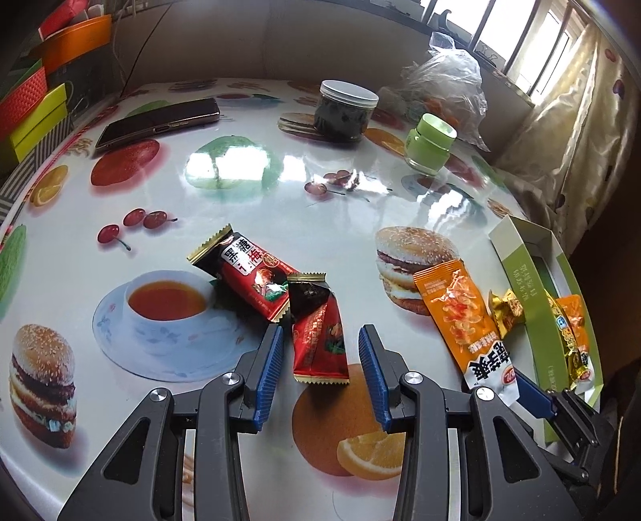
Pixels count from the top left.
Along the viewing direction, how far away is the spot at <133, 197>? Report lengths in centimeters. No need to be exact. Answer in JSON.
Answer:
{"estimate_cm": 15}
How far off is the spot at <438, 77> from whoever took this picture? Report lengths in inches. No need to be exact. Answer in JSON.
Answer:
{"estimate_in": 12}
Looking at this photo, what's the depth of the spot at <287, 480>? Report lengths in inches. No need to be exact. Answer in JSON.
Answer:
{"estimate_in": 3}
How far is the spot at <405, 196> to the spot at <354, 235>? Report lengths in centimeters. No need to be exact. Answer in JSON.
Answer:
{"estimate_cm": 9}
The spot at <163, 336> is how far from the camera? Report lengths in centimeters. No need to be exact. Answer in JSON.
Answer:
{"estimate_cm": 11}
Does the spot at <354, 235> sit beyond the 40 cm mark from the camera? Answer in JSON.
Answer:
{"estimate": false}
